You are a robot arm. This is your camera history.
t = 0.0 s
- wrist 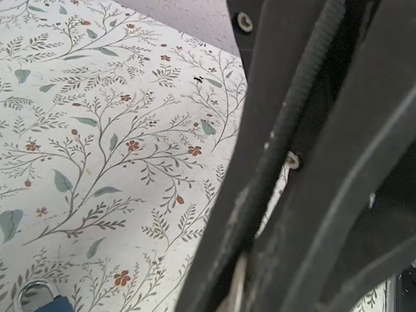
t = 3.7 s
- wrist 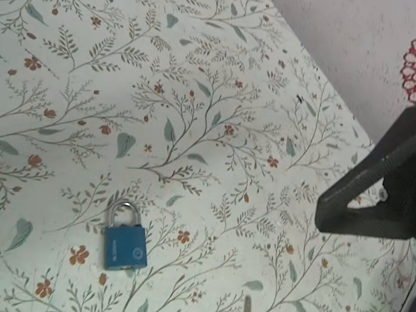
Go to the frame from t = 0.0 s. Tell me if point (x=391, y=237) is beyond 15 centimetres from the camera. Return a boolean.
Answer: false
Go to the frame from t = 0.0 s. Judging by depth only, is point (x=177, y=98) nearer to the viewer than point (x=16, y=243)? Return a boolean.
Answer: false
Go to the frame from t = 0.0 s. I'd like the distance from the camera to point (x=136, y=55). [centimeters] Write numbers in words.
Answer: sixty-one centimetres
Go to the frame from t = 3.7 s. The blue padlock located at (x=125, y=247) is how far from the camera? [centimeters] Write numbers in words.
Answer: thirty-six centimetres
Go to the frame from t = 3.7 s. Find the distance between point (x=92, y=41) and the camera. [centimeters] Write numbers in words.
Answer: forty-seven centimetres
